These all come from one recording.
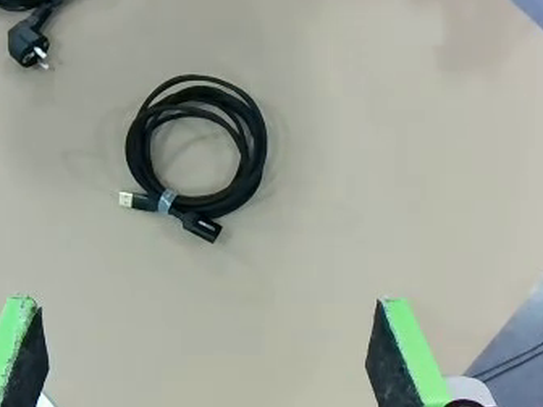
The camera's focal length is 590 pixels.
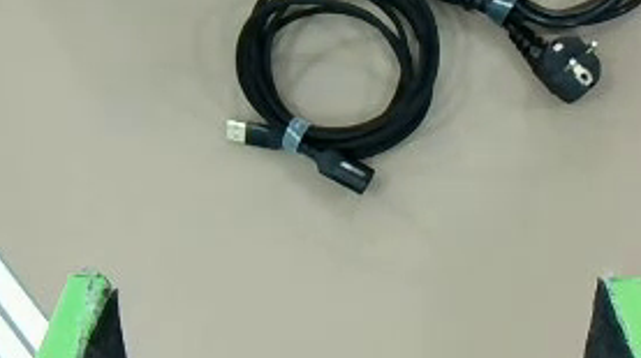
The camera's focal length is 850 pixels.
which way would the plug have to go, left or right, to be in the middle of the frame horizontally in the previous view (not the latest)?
Right
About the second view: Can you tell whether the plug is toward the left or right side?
Right
